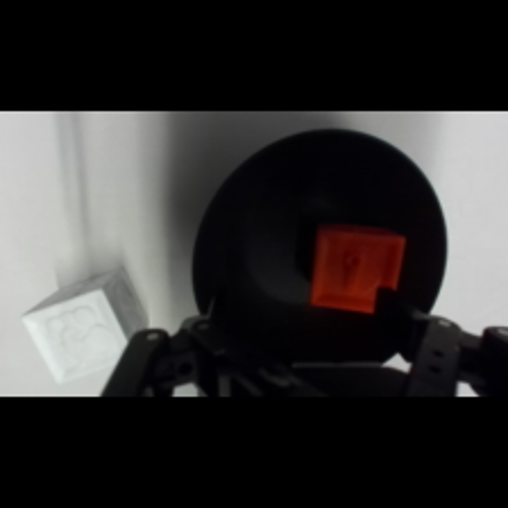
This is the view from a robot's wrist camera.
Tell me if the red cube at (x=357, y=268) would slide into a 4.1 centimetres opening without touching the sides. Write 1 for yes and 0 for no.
0
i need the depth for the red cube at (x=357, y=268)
19.5 centimetres
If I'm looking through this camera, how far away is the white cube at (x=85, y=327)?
18.0 centimetres
